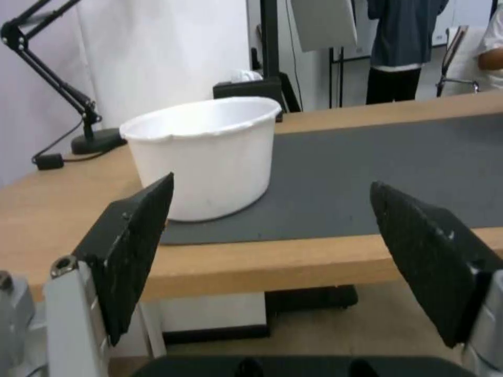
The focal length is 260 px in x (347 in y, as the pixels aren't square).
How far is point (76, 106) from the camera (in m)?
0.708
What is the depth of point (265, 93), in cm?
74.2
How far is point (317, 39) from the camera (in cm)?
191.5
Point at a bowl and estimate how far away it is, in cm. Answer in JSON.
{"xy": [204, 154], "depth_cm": 29.5}
